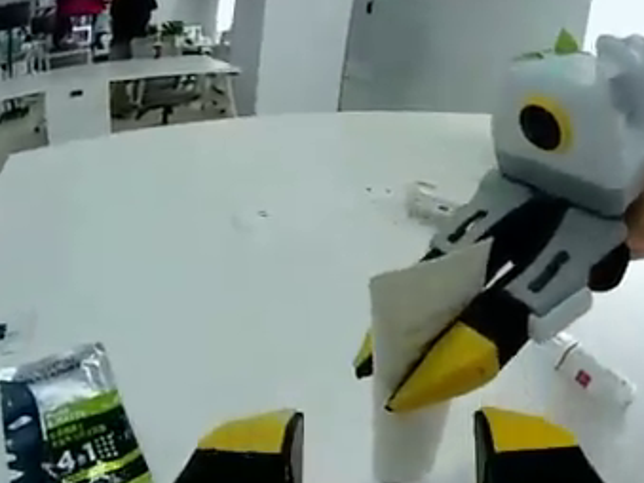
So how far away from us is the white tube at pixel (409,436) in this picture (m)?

0.189 m

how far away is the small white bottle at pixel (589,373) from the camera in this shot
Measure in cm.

29.3 cm

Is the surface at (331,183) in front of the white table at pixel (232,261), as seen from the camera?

no

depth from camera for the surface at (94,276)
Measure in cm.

41.5 cm

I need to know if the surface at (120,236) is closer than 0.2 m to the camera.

no

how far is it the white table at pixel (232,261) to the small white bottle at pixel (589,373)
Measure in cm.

40.0 cm

